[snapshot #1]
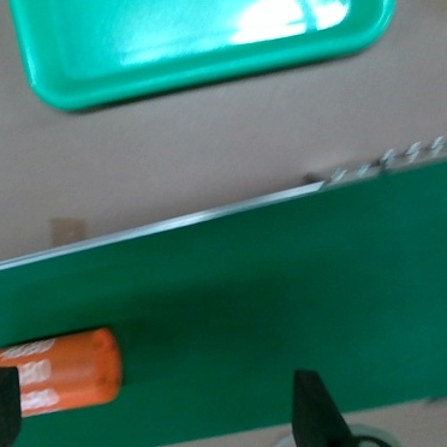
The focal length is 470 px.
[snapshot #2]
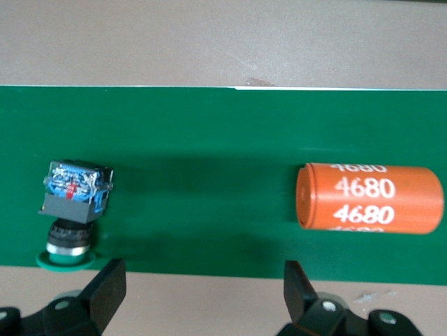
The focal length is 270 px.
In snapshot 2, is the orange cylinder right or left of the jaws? Right
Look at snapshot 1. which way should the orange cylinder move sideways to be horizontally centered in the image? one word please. Right
